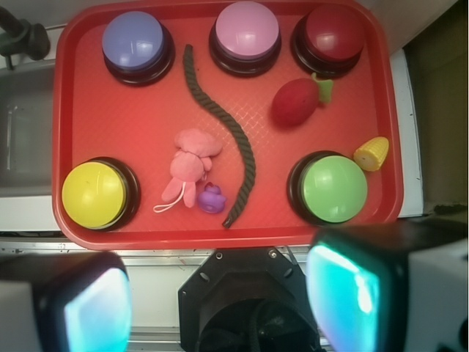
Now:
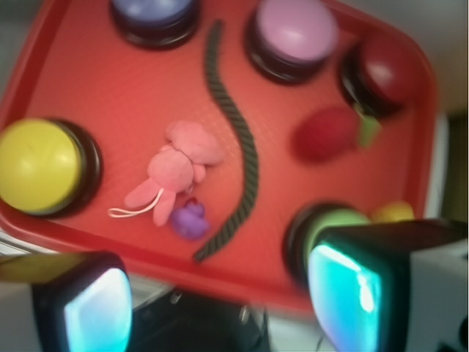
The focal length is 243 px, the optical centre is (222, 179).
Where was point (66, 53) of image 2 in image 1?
[85, 109]
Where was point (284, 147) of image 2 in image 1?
[267, 124]
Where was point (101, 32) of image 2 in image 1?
[105, 84]
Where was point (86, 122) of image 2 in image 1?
[116, 153]
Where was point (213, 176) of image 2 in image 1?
[218, 162]
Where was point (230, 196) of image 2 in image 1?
[236, 174]
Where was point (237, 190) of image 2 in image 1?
[240, 168]
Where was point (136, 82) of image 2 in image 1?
[142, 113]
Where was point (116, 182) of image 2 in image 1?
[151, 190]
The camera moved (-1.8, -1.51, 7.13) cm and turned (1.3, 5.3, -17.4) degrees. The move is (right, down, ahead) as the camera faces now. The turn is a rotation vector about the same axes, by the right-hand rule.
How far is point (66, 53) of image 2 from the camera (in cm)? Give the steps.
Match in image 1: (85, 109)
Lens distortion: too large to triangulate
Depth ≈ 23.5 cm
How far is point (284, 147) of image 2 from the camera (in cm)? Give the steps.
Match in image 1: (267, 124)
Lens distortion: small
With the camera's turn undone = (267, 124) rotated by (-1.3, -5.3, 17.4) degrees = (257, 143)
Parallax in x = 257 − 284 = -27 px
Pixels from centre = 257 − 222 = 35 px
Depth = (focal length × move right − pixels from centre × move ahead) ÷ parallax = (243 × (-1.8) − 35 × 7.13) ÷ (-27) = (-437.4 − 249.55) ÷ (-27) = -686.95 ÷ (-27) = 25.4 cm
